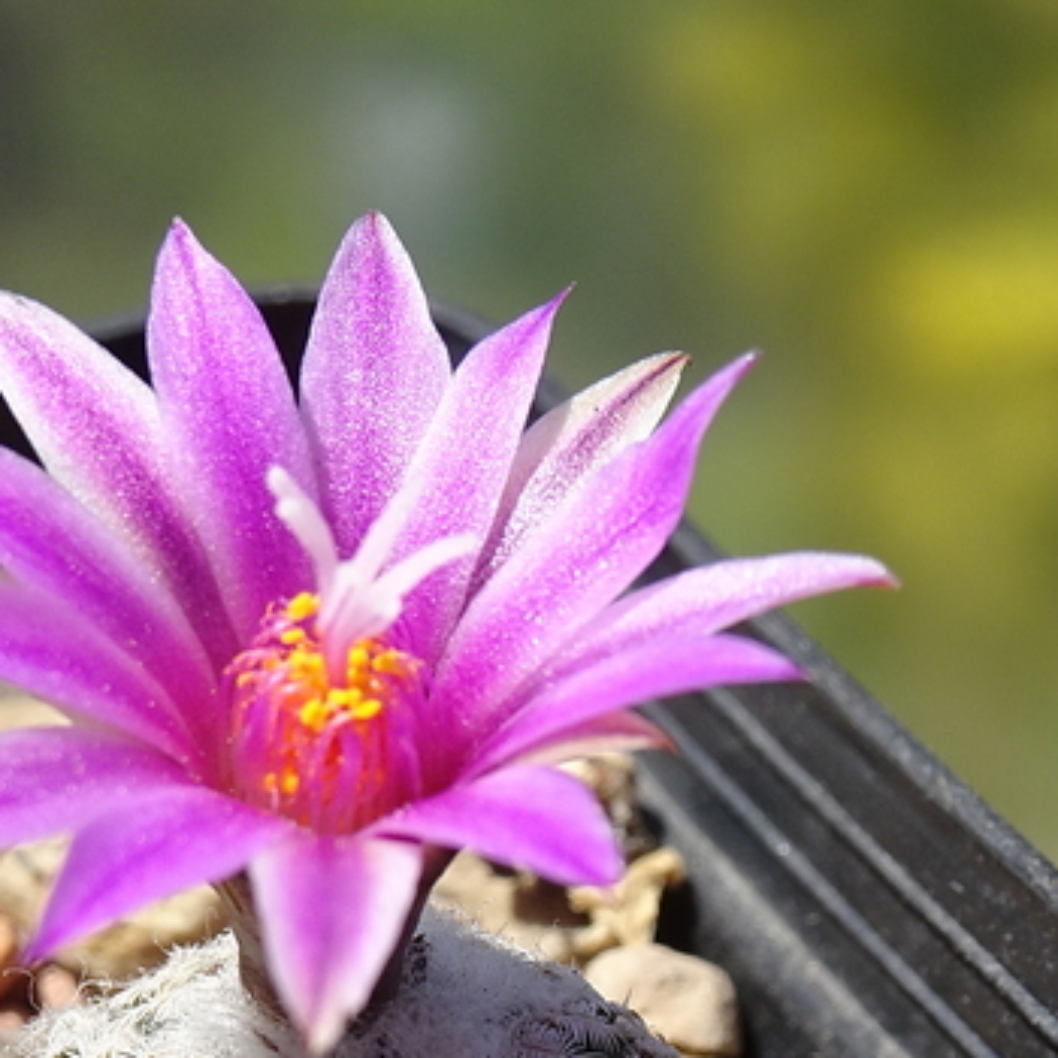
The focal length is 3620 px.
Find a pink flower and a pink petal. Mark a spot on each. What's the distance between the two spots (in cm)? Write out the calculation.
Pink flower: at (303, 606), depth ≈ 10.1 cm
Pink petal: at (690, 612), depth ≈ 9.5 cm
Gap in the image plane ≈ 1.0 cm
Depth gap = 10.1 - 9.5 = 0.6 cm
Straight-line distance = √(gap in the image plane² + depth gap²) = √(1.0² + 0.6²) = 1.2 cm
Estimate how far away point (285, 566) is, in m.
0.105
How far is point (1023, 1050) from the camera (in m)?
0.127
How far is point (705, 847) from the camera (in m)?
0.144
